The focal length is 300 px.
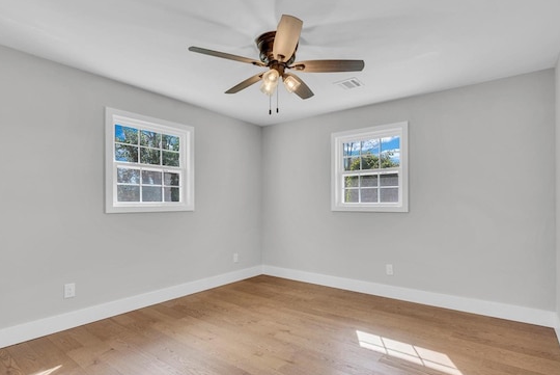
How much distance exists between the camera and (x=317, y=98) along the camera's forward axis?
3.84 metres

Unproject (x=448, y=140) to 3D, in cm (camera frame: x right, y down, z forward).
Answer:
(196, -54, 347)

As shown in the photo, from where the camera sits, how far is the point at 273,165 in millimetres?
5130

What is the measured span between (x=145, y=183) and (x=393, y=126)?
3.18 m

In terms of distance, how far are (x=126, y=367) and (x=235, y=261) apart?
8.38 ft

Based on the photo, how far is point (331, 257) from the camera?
4359 mm

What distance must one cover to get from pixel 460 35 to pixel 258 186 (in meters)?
3.56

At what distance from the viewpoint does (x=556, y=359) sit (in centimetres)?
218

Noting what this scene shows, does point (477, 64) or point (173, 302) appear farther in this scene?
point (173, 302)

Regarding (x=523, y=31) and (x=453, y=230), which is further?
(x=453, y=230)

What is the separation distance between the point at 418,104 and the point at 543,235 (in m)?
1.93

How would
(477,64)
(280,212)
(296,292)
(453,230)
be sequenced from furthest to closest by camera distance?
1. (280,212)
2. (296,292)
3. (453,230)
4. (477,64)

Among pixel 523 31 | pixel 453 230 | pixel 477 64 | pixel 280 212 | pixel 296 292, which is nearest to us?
pixel 523 31

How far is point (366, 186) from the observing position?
13.7 ft

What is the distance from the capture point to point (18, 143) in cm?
277

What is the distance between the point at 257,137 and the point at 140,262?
8.84ft

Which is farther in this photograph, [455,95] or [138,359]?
[455,95]

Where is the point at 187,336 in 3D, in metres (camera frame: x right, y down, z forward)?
(-0.85, 1.36, 2.77)

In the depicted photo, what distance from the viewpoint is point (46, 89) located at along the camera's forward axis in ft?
9.68

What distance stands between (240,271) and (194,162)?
185cm

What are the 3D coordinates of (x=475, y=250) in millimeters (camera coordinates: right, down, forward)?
(2159, 700, 3224)

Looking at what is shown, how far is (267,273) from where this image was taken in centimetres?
510

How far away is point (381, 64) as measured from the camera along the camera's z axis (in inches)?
114
